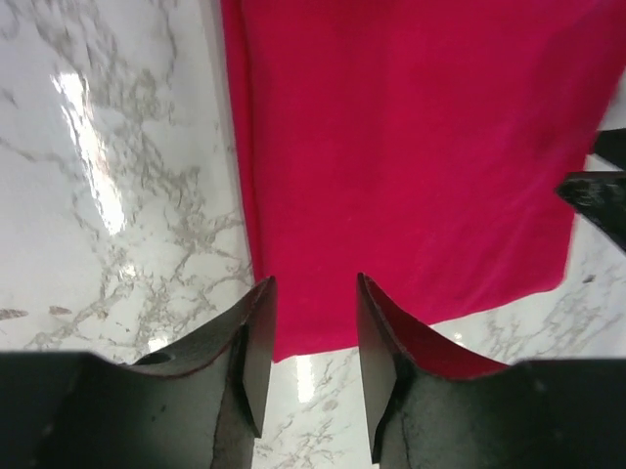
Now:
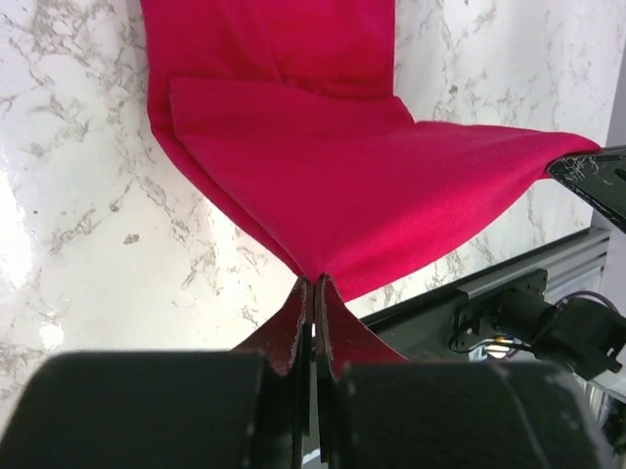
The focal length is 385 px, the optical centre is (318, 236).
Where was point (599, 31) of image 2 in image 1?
out of view
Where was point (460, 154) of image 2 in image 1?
out of view
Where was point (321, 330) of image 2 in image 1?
on the gripper
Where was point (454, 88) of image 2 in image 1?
[590, 277]
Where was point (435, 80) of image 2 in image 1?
[569, 276]
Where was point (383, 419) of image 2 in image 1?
on the gripper
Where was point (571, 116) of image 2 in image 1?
out of view
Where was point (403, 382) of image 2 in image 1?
on the gripper
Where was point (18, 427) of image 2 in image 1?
on the gripper
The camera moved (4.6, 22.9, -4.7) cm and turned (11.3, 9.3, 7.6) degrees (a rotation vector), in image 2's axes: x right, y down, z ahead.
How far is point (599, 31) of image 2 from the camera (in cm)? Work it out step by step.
Match in image 1: out of view, so can't triangulate
Depth: about 50.5 cm
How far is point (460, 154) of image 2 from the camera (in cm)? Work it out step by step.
Match in image 1: out of view, so can't triangulate
Depth: about 21.2 cm
